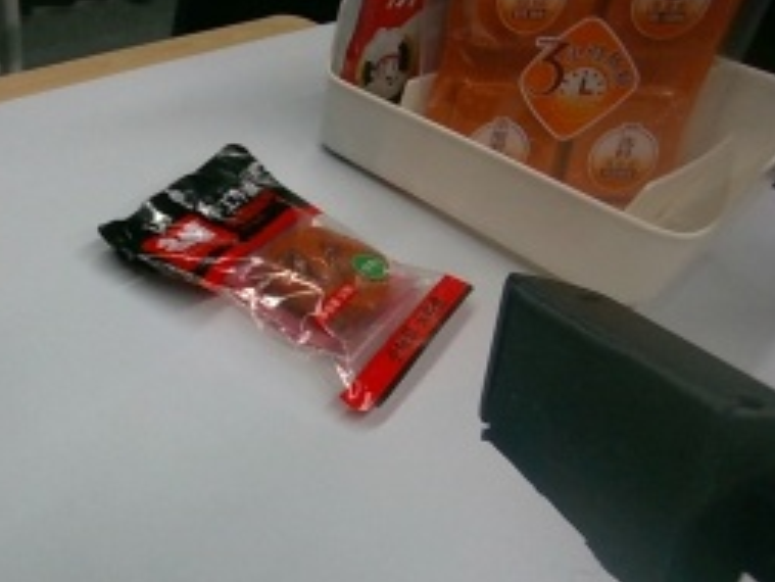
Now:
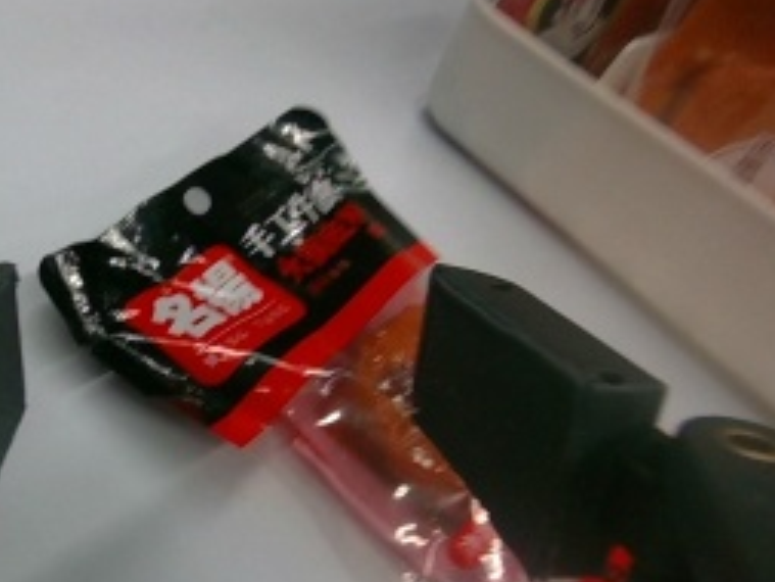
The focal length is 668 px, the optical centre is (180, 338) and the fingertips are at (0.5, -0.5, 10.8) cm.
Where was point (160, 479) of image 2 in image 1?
[169, 318]
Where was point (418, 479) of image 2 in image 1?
[304, 303]
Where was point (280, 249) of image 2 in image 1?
[225, 214]
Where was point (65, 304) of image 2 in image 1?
[117, 247]
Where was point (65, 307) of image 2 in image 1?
[117, 248]
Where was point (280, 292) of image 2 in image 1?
[225, 232]
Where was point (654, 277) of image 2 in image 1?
[459, 208]
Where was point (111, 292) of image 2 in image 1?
[136, 238]
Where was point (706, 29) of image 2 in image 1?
[450, 67]
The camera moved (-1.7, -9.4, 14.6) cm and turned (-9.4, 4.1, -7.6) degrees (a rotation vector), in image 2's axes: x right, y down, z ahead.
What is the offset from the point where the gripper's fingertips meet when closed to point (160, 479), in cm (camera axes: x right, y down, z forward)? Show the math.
In image 1: (169, 318)
Lens distortion: small
With the camera's turn undone = (169, 318) rotated by (9.4, -4.1, 7.6) degrees = (131, 202)
Disparity in y = 202 - 479 = -277 px
Pixels from centre = 202 - 338 = -136 px
Depth = (focal length × move down - pixels from centre × move ahead) / disparity = (668 × (-9.4) - (-136) × 14.6) / (-277) = (-6279.2 - (-1985.6)) / (-277) = -4293.6 / (-277) = 15.5 cm
Right of the camera = (x - centre x) × depth / focal length = (160 - 180) × 15.5 / 668 = -0.5 cm
Down from the camera = (y - centre y) × depth / focal length = (479 - 338) × 15.5 / 668 = 3.3 cm
From the fingertips = (right, down, depth) - fingertips = (-0.5, 3.3, 15.5) - (0.5, -0.5, 10.8) = (-1.0, 3.8, 4.7) cm
Between the fingers? no
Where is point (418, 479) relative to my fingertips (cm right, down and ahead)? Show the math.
In image 1: (304, 303)
Lens distortion: small
With the camera's turn undone = (304, 303) rotated by (9.4, -4.1, 7.6) degrees = (268, 206)
Disparity in y = 206 - 479 = -273 px
Pixels from centre = 206 - 338 = -132 px
Depth = (focal length × move down - pixels from centre × move ahead) / disparity = (668 × (-9.4) - (-132) × 14.6) / (-273) = (-6279.2 - (-1927.2)) / (-273) = -4352 / (-273) = 15.9 cm
Right of the camera = (x - centre x) × depth / focal length = (418 - 180) × 15.9 / 668 = 5.7 cm
Down from the camera = (y - centre y) × depth / focal length = (479 - 338) × 15.9 / 668 = 3.4 cm
From the fingertips = (right, down, depth) - fingertips = (5.7, 3.4, 15.9) - (0.5, -0.5, 10.8) = (5.2, 3.9, 5.1) cm
Between the fingers? no
